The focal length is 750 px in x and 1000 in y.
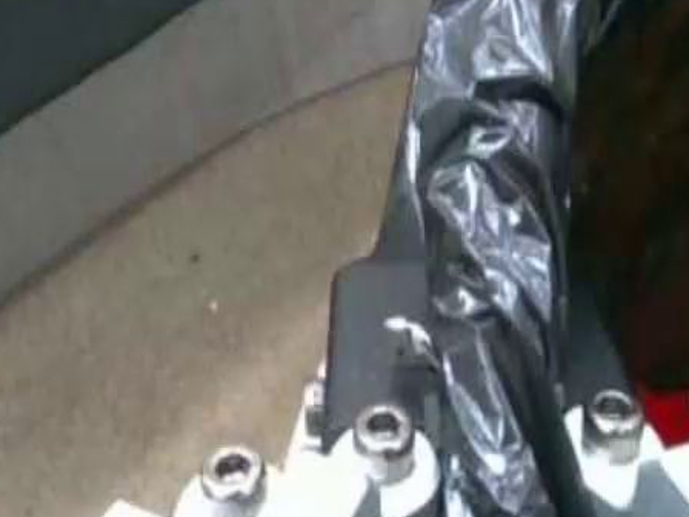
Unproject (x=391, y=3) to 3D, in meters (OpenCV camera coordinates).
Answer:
(0.033, -0.130, 0.508)

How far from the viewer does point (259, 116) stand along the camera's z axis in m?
0.528

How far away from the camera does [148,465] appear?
0.422 m

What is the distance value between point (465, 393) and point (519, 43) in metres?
0.044

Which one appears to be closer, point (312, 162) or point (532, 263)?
point (532, 263)

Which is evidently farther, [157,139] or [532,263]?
[157,139]

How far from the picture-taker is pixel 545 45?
0.120 meters

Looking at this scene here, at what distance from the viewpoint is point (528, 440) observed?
102 mm

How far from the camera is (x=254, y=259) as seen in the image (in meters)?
0.482

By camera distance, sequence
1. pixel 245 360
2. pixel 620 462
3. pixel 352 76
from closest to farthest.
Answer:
pixel 620 462 → pixel 245 360 → pixel 352 76

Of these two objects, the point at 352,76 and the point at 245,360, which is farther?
the point at 352,76

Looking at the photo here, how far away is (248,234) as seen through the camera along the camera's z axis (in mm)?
493

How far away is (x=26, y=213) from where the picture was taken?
0.484m

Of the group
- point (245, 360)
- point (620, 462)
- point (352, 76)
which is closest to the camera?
point (620, 462)

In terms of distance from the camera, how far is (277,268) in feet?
1.559

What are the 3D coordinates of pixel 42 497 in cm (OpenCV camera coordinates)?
(-17.2, 10.2, 42.9)

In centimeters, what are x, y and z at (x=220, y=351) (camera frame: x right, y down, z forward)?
(-7.4, 4.2, 45.1)

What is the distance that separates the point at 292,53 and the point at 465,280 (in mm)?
414

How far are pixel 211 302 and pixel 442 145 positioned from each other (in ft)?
1.205

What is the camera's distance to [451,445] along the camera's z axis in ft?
0.338

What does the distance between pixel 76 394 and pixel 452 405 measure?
401 mm

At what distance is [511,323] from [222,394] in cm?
34.6
